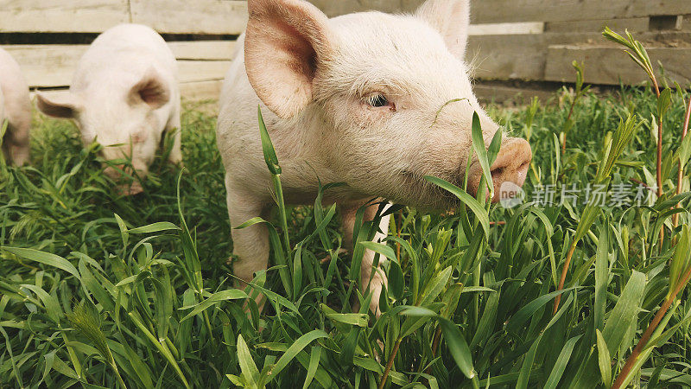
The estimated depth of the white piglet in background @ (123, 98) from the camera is 124.9cm.
